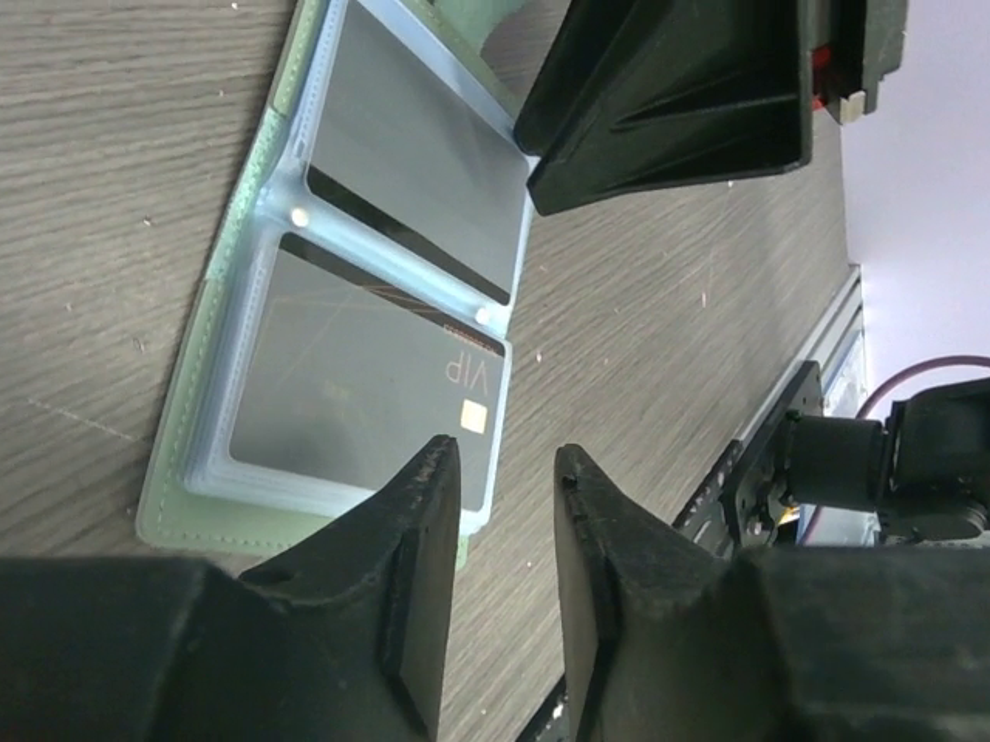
I need the approach-axis distance from the fingertips to the dark grey VIP card located at (376, 374). (in centimeters)

Approximately 2.8 cm

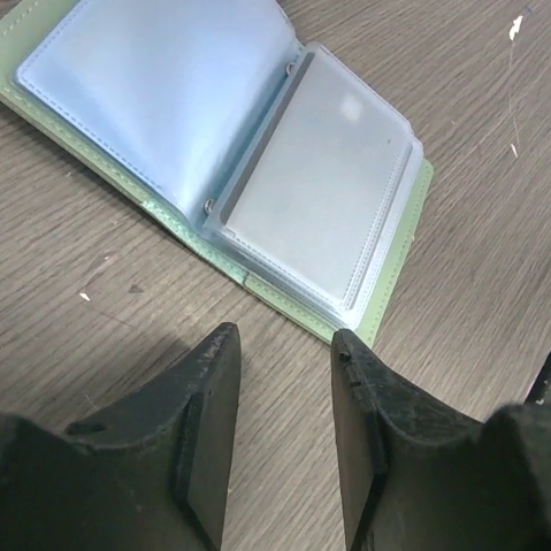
I need the approach-axis distance from the fingertips to the sage-green folding card holder located at (307, 236). (in centimeters)

Approximately 4.2 cm

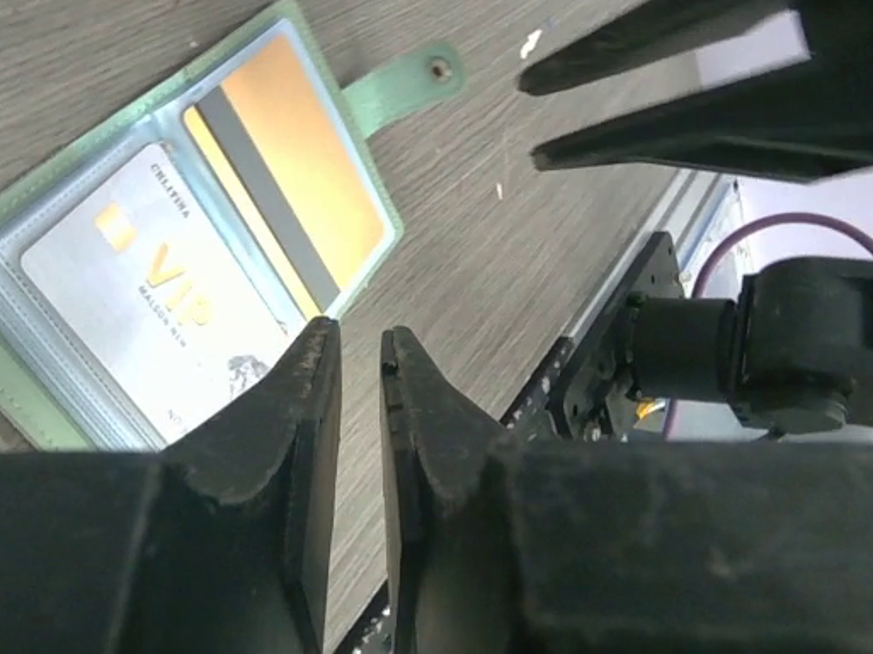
I need the approach-axis distance from the fingertips to the tan-gold credit card located at (261, 125). (in centimeters)

Approximately 10.0 cm

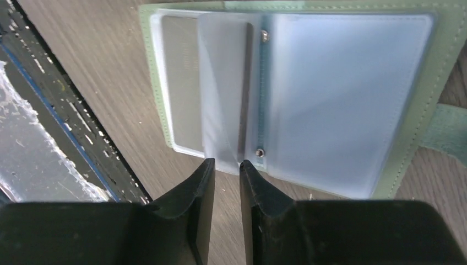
I need the approach-axis distance from the fingertips to the sage-green folding card holder located at (184, 68). (in centimeters)

Approximately 3.8 cm

